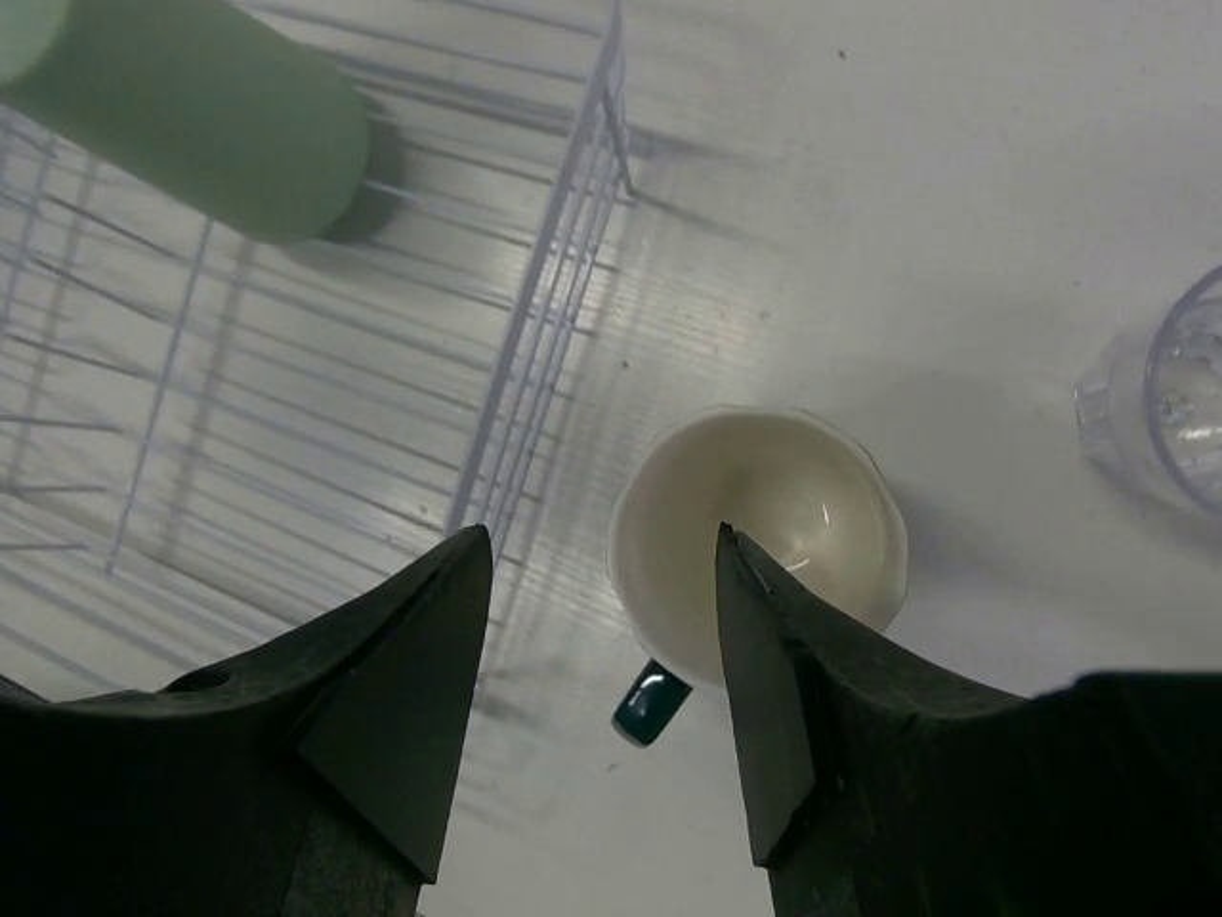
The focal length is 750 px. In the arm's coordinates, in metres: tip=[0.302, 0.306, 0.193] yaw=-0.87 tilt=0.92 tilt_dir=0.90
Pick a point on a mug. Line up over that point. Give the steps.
Mug: at (829, 530)
Where the gripper would land: (677, 521)
Gap right in the image: about 0.043 m
Gap up in the image: about -0.009 m
Image right, in the arm's axes = (cos(yaw), sin(yaw)) = (cos(-0.87), sin(-0.87)) = (0.645, -0.764)
Image up, in the arm's axes = (-sin(yaw), cos(yaw)) = (0.764, 0.645)
Move = gap right * image right + gap up * image up = 0.043 * (0.645, -0.764) + (-0.009) * (0.764, 0.645) = (0.021, -0.039) m
Goal = tip + move = (0.302, 0.306) + (0.021, -0.039) = (0.323, 0.267) m
Length of the move = sqrt(0.021^2 + (-0.039)^2) = 0.044 m
Already lined up (within 0.02 m)? 0.044 >= 0.02, so no
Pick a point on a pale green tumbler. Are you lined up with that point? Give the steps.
Pale green tumbler: at (235, 119)
Where the gripper would land: (677, 521)
Gap right in the image: about -0.163 m
Gap up in the image: about 0.142 m
Image right, in the arm's axes = (cos(yaw), sin(yaw)) = (cos(-0.87), sin(-0.87)) = (0.645, -0.764)
Image up, in the arm's axes = (-sin(yaw), cos(yaw)) = (0.764, 0.645)
Move = gap right * image right + gap up * image up = -0.163 * (0.645, -0.764) + 0.142 * (0.764, 0.645) = (0.003, 0.216) m
Goal = tip + move = (0.302, 0.306) + (0.003, 0.216) = (0.305, 0.522) m
Length of the move = sqrt(0.003^2 + 0.216^2) = 0.216 m
Lined up (within 0.02 m)? 0.216 >= 0.02, so no
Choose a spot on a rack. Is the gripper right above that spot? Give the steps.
Rack: at (243, 425)
Where the gripper would land: (677, 521)
Gap right in the image: about -0.244 m
Gap up in the image: about 0.037 m
Image right, in the arm's axes = (cos(yaw), sin(yaw)) = (cos(-0.87), sin(-0.87)) = (0.645, -0.764)
Image up, in the arm's axes = (-sin(yaw), cos(yaw)) = (0.764, 0.645)
Move = gap right * image right + gap up * image up = -0.244 * (0.645, -0.764) + 0.037 * (0.764, 0.645) = (-0.129, 0.210) m
Goal = tip + move = (0.302, 0.306) + (-0.129, 0.210) = (0.173, 0.516) m
Length of the move = sqrt((-0.129)^2 + 0.210^2) = 0.246 m
Lined up (within 0.02 m)? 0.246 >= 0.02, so no
